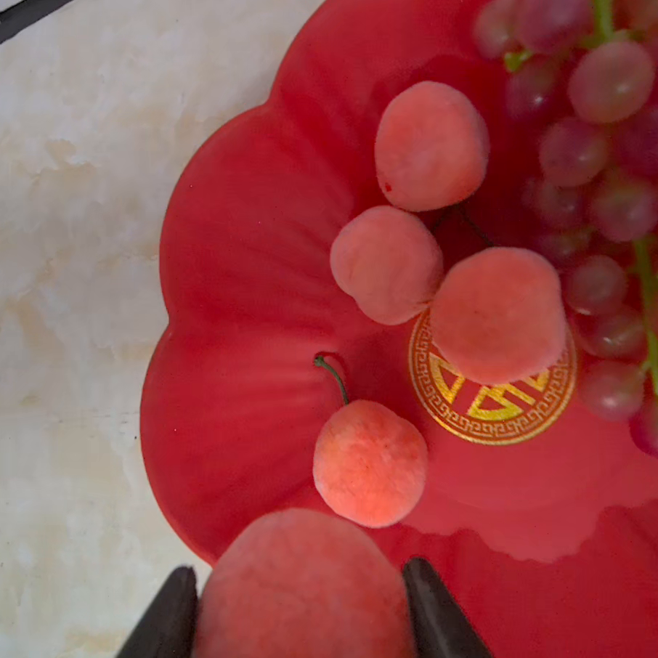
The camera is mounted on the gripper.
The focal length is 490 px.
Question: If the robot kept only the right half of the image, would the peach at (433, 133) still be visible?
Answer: Yes

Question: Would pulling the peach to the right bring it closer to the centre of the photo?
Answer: No

